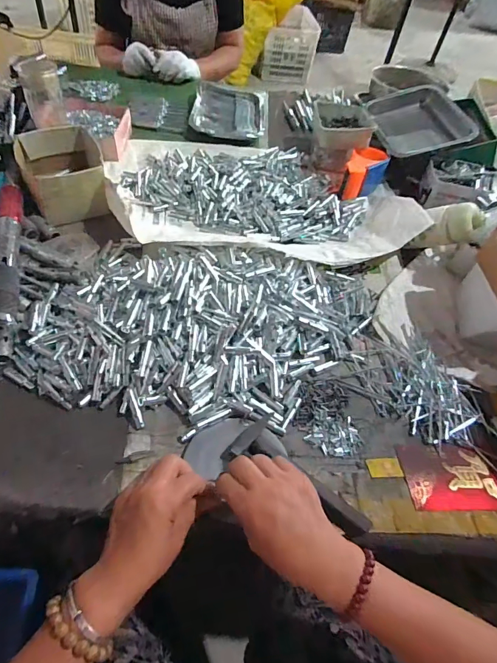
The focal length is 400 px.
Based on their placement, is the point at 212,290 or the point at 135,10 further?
the point at 135,10

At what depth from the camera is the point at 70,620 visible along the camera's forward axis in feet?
1.072

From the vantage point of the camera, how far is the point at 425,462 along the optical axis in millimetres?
533

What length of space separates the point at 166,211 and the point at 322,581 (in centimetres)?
68.5

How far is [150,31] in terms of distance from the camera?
1.289 metres

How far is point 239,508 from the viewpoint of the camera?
374 mm

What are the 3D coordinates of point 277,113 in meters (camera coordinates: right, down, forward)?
(0.083, -0.636, 1.207)

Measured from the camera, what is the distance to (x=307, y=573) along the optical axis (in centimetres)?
34.9

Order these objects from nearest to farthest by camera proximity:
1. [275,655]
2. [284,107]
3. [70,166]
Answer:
[275,655] → [70,166] → [284,107]

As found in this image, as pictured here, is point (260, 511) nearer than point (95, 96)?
Yes

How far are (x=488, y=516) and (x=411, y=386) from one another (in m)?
0.186

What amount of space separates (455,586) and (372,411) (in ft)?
1.693

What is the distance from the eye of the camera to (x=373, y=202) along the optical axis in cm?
93.2

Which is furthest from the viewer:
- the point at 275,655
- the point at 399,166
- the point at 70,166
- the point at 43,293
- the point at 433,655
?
the point at 399,166

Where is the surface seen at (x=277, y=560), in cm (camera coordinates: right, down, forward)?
(2.6, 20.8, 35.7)

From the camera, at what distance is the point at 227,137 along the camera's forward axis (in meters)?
1.012

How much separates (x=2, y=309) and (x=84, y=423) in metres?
0.200

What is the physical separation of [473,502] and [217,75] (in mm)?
1453

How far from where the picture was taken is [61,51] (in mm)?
1831

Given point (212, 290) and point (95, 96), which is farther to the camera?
point (95, 96)

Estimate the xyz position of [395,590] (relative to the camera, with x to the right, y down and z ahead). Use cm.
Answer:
(13.3, 23.6, 36.3)

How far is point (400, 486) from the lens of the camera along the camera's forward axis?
19.87 inches

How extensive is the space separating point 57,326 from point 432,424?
54.7cm
